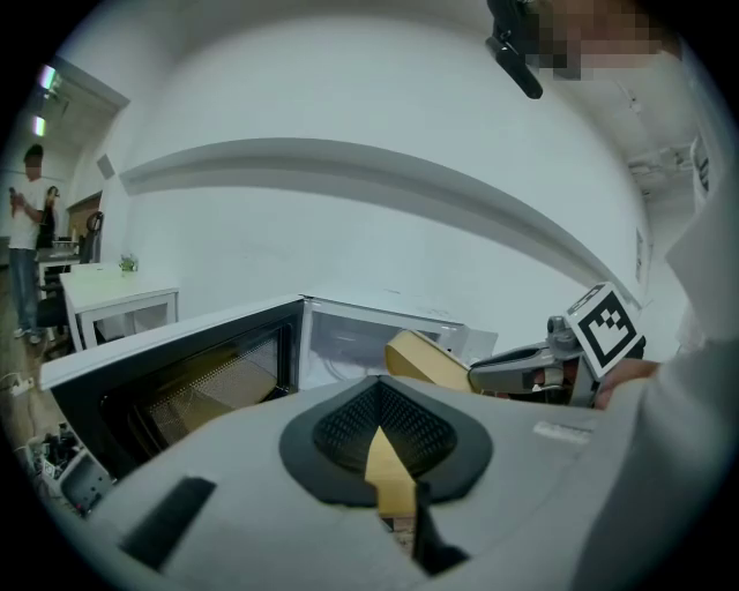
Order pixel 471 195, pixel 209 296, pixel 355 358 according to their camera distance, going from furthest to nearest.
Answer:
pixel 209 296
pixel 471 195
pixel 355 358

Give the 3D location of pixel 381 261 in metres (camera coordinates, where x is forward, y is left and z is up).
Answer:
(0.702, -0.040, 0.132)

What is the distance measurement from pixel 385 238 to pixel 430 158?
34.4cm

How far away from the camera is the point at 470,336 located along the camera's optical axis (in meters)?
0.323

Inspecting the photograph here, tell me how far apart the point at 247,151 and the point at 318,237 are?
0.551 meters

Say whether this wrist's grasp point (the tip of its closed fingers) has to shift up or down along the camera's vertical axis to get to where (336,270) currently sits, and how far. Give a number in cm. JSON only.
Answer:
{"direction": "up", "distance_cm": 14.8}

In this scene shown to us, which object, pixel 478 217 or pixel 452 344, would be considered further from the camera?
pixel 478 217

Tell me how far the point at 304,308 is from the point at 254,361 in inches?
5.31

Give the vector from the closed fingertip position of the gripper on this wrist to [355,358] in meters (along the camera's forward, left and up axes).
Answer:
(0.398, 0.059, -0.144)

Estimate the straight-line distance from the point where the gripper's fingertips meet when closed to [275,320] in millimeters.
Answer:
207

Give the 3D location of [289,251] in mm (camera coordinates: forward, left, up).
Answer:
(688, 350, 181)

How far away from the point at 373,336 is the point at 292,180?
743 millimetres

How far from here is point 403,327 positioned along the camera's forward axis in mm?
347

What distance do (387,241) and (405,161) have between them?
0.319 meters

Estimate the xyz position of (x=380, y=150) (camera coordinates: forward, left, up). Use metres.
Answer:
(0.510, -0.030, 0.503)

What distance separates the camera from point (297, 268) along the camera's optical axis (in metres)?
0.698

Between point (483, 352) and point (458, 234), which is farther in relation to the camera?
point (458, 234)

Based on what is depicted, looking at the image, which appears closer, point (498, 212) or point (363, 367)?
point (363, 367)

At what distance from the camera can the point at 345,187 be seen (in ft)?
2.156

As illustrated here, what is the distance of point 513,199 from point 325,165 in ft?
2.618

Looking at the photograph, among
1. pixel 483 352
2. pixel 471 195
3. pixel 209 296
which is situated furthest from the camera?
pixel 209 296

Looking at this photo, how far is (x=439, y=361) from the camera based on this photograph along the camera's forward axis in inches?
8.71

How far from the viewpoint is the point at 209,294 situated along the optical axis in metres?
0.705

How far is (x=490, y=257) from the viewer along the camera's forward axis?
0.709 m

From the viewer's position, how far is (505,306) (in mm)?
744

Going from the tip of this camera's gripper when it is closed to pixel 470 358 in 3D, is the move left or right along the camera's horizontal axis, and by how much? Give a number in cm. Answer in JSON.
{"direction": "right", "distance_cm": 20.1}

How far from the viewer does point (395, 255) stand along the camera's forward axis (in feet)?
2.298
